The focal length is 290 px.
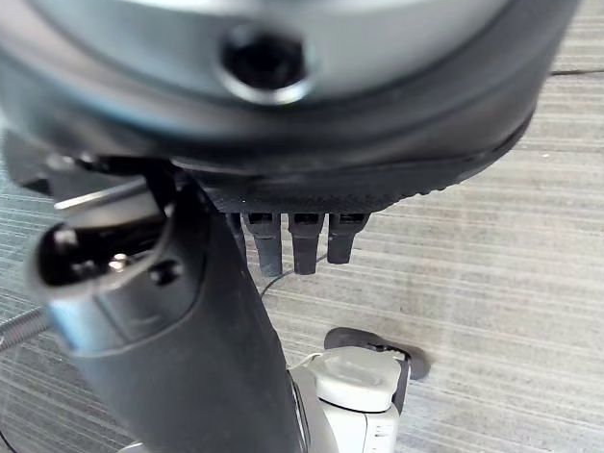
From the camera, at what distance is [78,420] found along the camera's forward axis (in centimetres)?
75.7

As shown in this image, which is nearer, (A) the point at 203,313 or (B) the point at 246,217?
(A) the point at 203,313

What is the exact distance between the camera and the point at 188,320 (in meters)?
0.05

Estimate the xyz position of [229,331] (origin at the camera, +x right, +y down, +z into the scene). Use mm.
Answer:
(-16, 23, 62)

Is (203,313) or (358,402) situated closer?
(203,313)

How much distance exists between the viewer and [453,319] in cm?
55.9

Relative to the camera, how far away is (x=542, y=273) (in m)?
0.53

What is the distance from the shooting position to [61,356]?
802 millimetres

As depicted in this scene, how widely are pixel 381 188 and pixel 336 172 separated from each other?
17 millimetres

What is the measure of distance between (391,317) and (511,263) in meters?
0.24

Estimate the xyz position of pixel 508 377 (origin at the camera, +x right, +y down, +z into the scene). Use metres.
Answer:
(0.378, 0.277, 0.527)

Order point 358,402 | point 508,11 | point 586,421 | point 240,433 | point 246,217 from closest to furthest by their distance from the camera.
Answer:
point 508,11 < point 240,433 < point 246,217 < point 358,402 < point 586,421

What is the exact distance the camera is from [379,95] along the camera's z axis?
0.181ft

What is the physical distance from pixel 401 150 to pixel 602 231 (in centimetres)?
68.4

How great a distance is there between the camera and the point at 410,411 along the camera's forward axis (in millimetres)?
559

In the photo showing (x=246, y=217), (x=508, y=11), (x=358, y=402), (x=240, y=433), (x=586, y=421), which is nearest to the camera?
(x=508, y=11)

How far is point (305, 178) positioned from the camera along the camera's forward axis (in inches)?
2.89

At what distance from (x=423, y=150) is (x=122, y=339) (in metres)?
0.07

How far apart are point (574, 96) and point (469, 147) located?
0.71 meters

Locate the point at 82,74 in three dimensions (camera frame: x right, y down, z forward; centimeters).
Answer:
(-3.4, -2.4, 4.6)

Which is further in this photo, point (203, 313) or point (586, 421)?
point (586, 421)

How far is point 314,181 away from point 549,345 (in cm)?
66.1

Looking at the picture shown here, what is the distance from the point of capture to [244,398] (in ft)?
0.23
